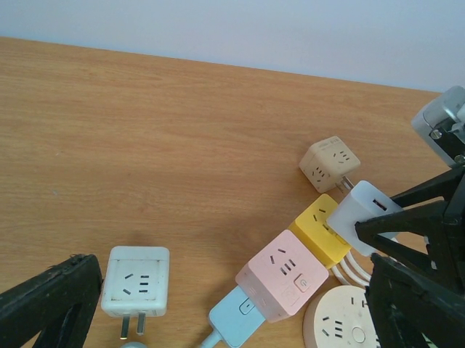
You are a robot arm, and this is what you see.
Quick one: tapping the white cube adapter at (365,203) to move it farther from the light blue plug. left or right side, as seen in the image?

left

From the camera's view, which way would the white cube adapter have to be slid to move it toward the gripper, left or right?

left

